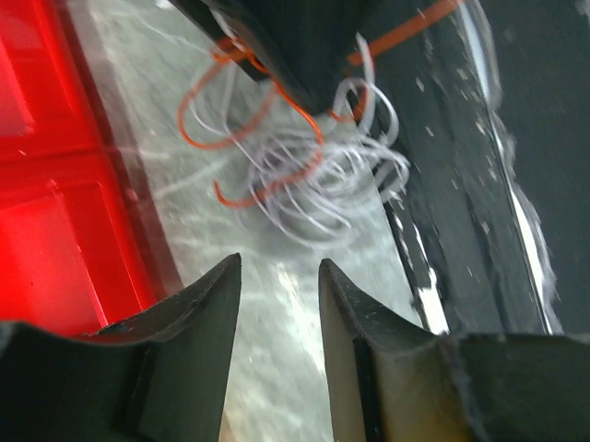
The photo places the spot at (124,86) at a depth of 20cm.
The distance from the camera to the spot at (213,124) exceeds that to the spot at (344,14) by 8cm.
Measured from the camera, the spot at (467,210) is 20cm away.
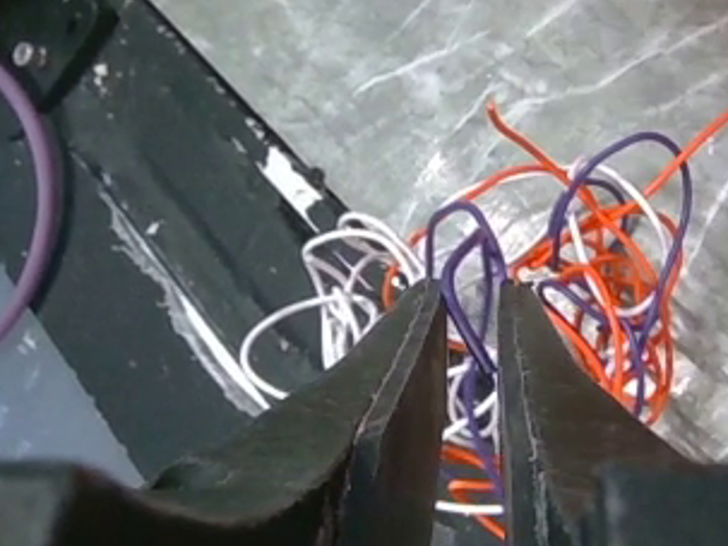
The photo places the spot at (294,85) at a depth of 34cm.
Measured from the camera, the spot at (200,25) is 37cm away.
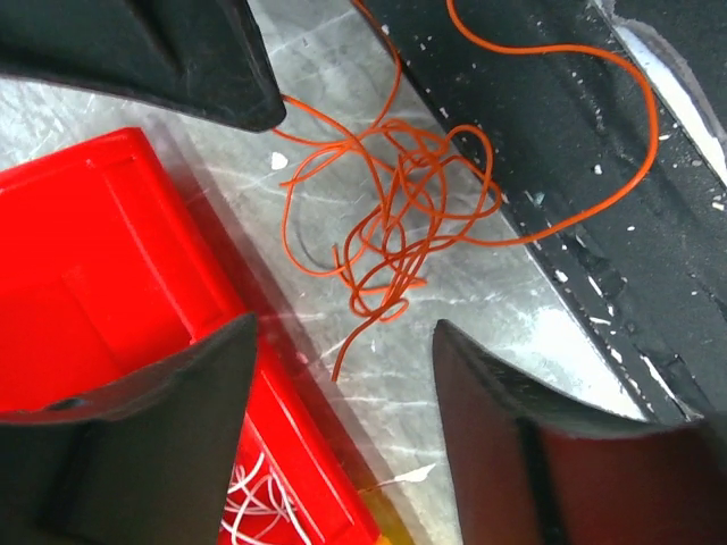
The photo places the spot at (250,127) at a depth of 14cm.
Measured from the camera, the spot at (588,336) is 18cm away.
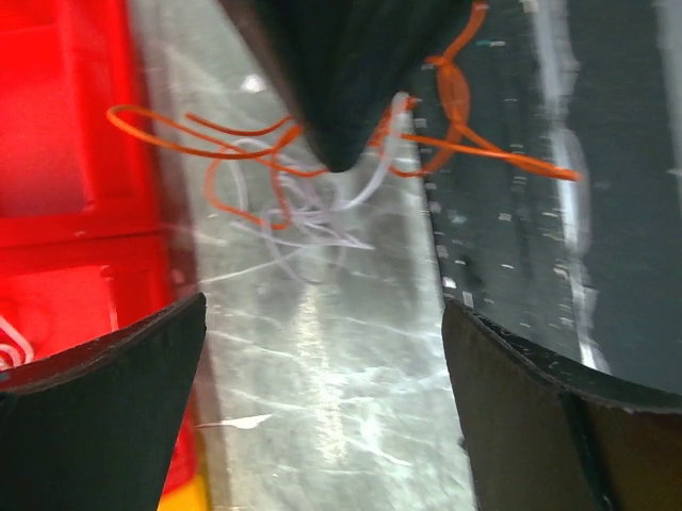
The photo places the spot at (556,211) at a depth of 20cm.
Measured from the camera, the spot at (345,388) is 22cm away.
